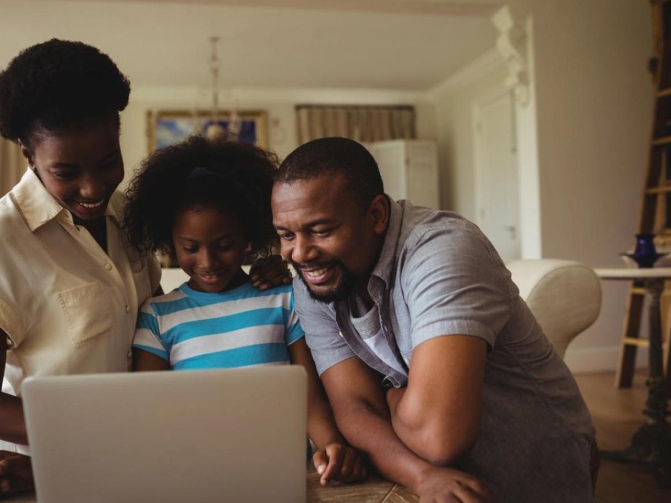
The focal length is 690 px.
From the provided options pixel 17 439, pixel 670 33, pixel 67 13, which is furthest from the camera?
pixel 67 13

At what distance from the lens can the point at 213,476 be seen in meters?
0.71

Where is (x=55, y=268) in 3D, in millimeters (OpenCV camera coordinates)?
(-469, 29, 1157)

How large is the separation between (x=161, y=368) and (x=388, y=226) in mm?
488

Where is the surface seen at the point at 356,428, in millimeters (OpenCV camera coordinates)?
(33, 276, 1079)

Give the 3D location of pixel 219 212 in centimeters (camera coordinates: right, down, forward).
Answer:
(-22, -7, 131)

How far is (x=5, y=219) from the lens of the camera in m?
1.14

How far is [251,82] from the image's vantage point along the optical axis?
7.92m

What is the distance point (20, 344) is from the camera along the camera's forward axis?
1156 mm

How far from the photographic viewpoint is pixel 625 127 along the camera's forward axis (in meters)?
4.57

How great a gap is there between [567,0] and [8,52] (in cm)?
482

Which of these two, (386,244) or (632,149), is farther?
(632,149)

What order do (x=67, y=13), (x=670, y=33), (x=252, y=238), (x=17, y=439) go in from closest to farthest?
(x=17, y=439) → (x=252, y=238) → (x=670, y=33) → (x=67, y=13)

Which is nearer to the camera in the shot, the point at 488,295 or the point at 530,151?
the point at 488,295

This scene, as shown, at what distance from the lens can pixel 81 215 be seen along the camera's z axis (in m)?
1.20

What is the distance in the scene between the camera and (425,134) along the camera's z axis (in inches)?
347

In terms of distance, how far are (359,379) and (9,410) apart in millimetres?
546

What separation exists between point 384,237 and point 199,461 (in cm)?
60

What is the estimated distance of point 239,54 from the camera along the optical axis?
6.69 m

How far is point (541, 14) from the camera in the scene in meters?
4.38

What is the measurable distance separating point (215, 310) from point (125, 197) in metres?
0.37

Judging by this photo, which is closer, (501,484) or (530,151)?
(501,484)

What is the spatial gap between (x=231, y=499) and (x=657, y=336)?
8.84 feet
